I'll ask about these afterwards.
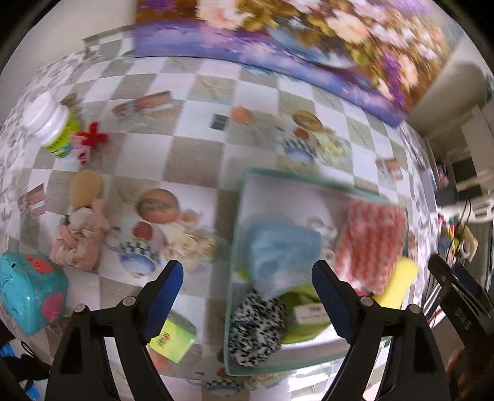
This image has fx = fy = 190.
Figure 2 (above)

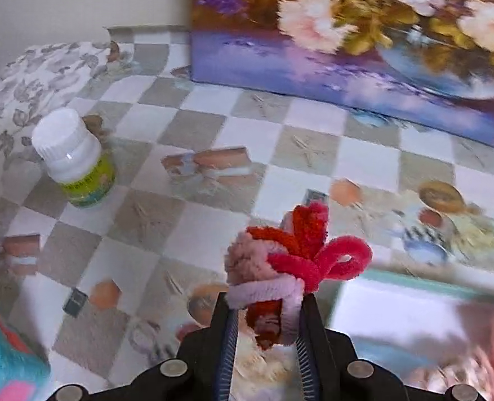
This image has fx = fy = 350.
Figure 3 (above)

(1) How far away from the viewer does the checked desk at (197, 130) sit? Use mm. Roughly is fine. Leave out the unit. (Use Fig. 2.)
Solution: 216
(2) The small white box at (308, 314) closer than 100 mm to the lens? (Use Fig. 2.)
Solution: no
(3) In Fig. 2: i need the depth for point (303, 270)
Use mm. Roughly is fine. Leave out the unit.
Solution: 174
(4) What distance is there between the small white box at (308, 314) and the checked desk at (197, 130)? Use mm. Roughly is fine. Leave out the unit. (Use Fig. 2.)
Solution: 241
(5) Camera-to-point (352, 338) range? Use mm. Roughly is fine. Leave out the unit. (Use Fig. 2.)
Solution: 55
